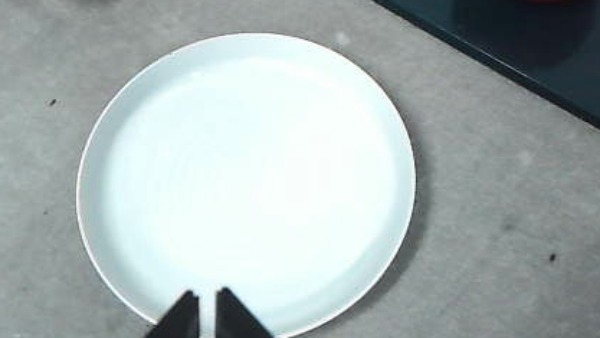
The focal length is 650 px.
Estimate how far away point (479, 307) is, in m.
0.319
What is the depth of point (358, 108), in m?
0.368
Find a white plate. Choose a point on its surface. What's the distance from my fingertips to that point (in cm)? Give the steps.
Where the fingertips would meet: pixel (209, 310), depth ≈ 12.3 cm
White plate: pixel (248, 164), depth ≈ 37.1 cm
Ahead = object depth - fingertip depth = 37.1 - 12.3 = 24.8 cm
Right of the fingertips ≈ 2.4 cm
Down from the fingertips ≈ -2.4 cm
Straight-line distance = √(ahead² + right² + down²) = √(24.8² + 2.4² + (-2.4)²) = 25.0 cm
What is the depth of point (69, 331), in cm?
35.1
